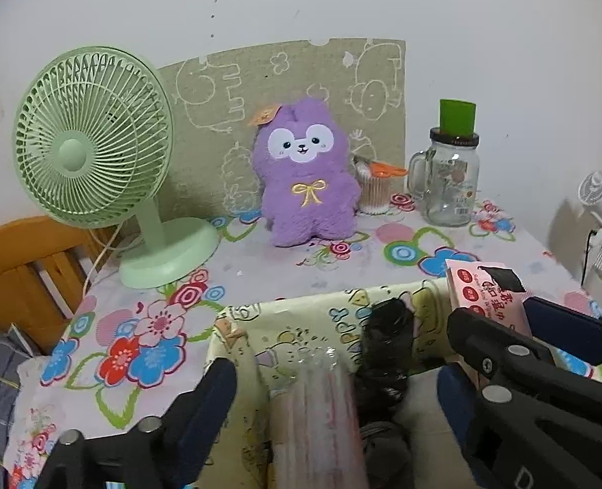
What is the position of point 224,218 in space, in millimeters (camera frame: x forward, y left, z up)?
(526, 133, 46)

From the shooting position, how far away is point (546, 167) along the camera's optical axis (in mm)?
516

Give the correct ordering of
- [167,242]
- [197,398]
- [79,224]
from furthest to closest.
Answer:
[167,242]
[79,224]
[197,398]

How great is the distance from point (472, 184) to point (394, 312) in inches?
12.36

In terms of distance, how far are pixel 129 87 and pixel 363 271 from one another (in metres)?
0.330

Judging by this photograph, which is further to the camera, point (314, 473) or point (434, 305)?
point (434, 305)

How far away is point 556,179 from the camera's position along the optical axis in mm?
530

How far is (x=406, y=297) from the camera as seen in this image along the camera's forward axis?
0.183 m

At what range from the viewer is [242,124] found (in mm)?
470

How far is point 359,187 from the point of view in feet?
1.436

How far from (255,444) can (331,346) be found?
8.3 cm

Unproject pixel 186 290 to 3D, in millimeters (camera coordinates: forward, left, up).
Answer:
(371, 146, -55)

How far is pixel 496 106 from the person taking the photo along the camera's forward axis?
457 mm

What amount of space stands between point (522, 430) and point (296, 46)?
50.8 cm

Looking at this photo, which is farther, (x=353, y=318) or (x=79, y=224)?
(x=79, y=224)

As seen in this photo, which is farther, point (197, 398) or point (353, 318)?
point (353, 318)

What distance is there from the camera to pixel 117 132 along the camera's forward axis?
0.829 ft

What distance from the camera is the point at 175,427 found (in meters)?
0.067

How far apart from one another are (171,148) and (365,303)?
0.846 feet

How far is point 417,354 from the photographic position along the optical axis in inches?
8.01

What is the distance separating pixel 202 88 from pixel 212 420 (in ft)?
1.585

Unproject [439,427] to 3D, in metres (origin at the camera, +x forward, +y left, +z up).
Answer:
(0.135, -0.074, -0.099)

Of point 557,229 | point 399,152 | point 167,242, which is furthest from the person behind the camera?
point 557,229
